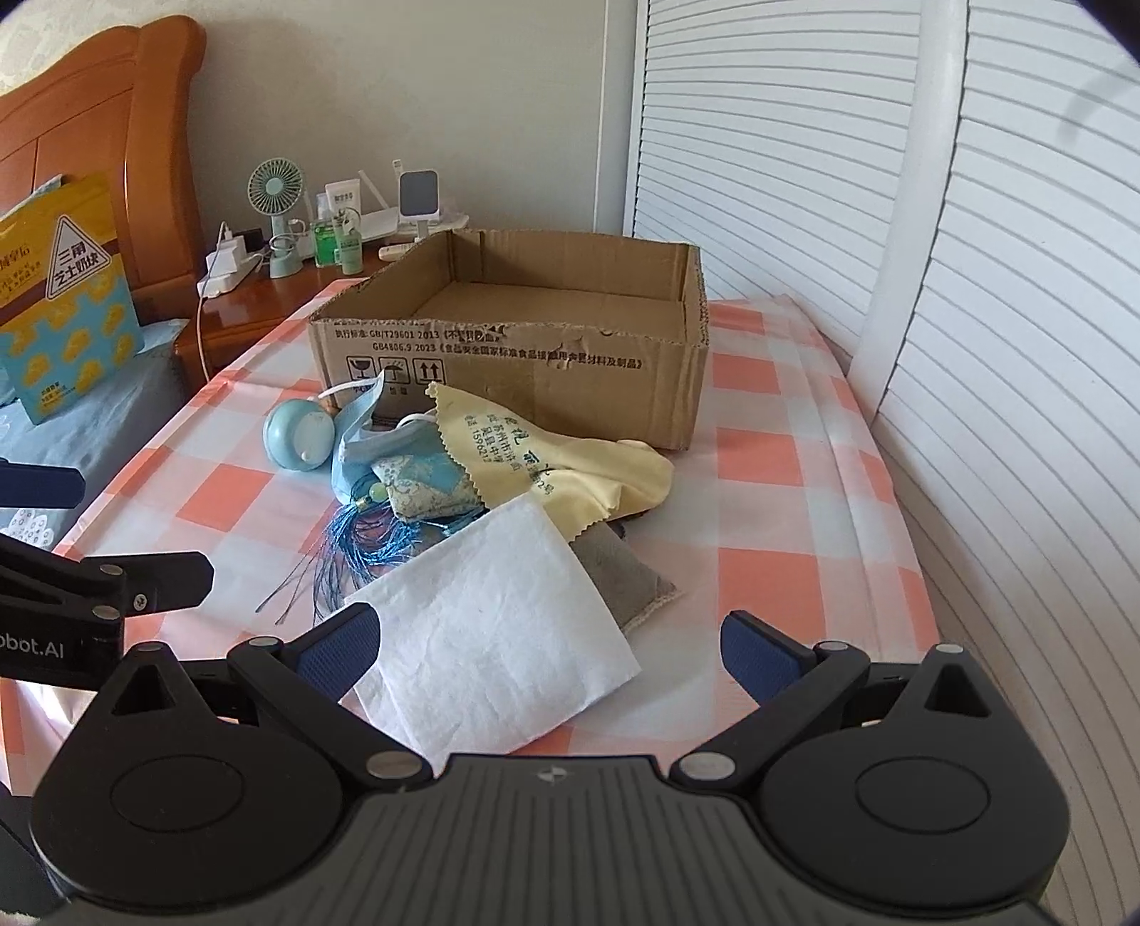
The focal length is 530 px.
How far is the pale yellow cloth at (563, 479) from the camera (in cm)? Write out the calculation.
True size: about 11.2 cm
Opposite edges: (444, 445), (655, 505)
Apparent size = sqrt((655 - 444)^2 + (505 - 445)^2) = 219 px
Depth = focal length * true size / apparent size = 530 * 11.2 / 219 = 27.1 cm
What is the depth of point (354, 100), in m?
0.752
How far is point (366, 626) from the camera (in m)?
0.130
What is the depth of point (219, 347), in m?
0.623
